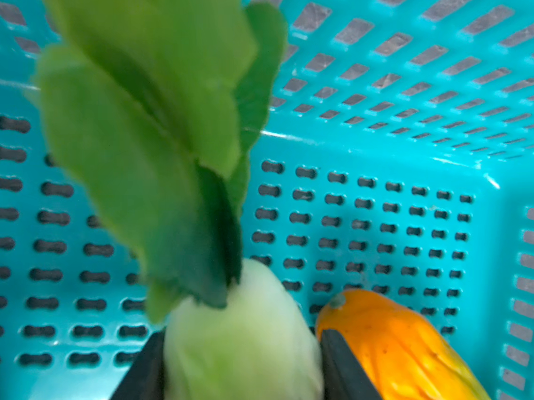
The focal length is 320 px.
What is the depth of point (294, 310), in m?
0.083
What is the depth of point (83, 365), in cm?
11.1
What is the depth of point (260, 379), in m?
0.071
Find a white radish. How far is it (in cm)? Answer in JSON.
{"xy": [241, 387], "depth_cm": 7.1}
